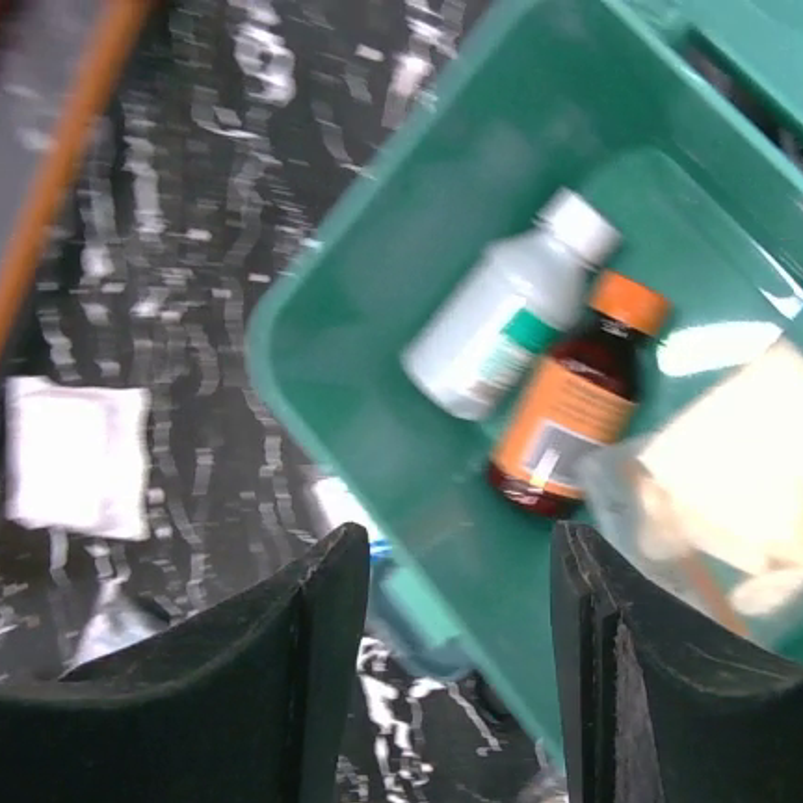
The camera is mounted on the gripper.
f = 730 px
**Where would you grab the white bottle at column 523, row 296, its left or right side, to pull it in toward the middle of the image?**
Left.

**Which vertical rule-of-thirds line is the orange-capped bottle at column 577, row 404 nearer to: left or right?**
Right.

